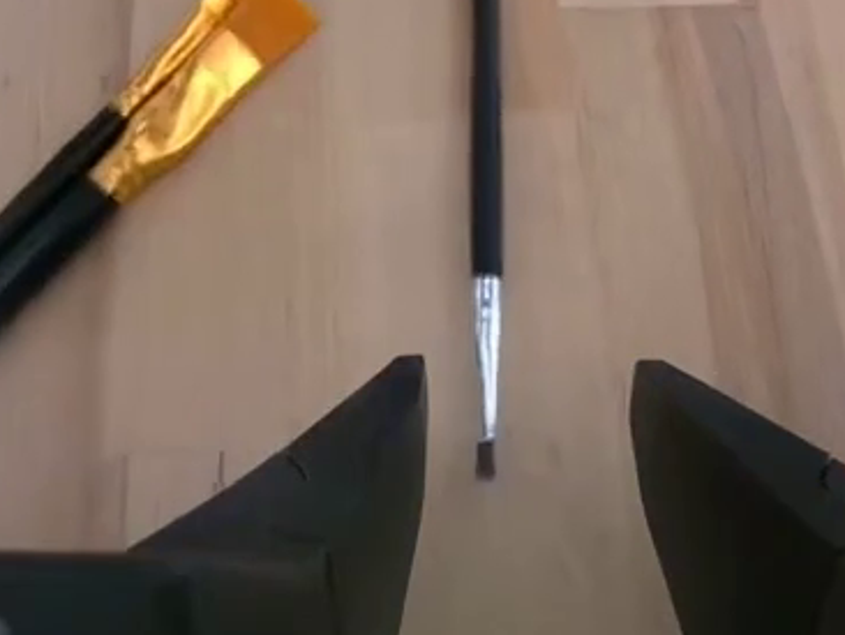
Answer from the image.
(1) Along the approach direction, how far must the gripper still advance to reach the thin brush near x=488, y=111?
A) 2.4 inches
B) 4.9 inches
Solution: A
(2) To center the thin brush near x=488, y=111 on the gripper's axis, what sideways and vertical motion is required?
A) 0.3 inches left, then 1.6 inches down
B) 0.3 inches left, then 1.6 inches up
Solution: B
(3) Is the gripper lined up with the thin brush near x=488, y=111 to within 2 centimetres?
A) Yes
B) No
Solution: B
